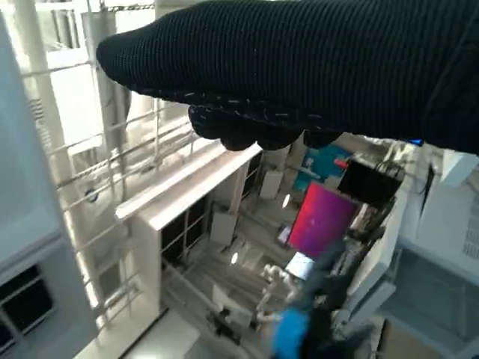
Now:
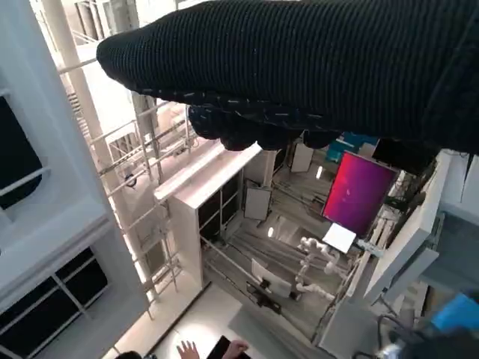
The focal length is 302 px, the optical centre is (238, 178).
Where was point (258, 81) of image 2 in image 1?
on the gripper
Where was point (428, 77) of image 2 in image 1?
on the gripper
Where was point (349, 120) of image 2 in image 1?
on the gripper
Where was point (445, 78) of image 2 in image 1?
on the gripper
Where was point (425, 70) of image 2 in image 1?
on the gripper
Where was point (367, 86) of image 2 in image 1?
on the gripper
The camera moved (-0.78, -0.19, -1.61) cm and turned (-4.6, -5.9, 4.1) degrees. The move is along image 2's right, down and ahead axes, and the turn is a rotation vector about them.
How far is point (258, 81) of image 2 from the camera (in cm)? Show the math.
Match in image 1: it moves with the camera, so can't triangulate
Depth ≈ 6.5 cm
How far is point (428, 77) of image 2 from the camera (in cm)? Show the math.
Match in image 1: it moves with the camera, so can't triangulate
Depth ≈ 5.2 cm
